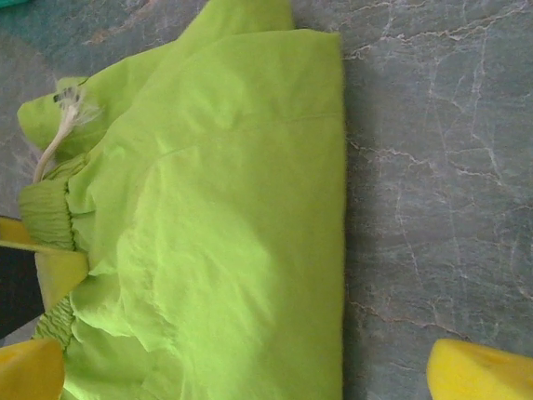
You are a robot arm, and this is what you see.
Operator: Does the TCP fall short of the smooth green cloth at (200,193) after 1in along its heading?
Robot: Yes
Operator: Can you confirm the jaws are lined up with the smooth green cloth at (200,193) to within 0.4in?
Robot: No
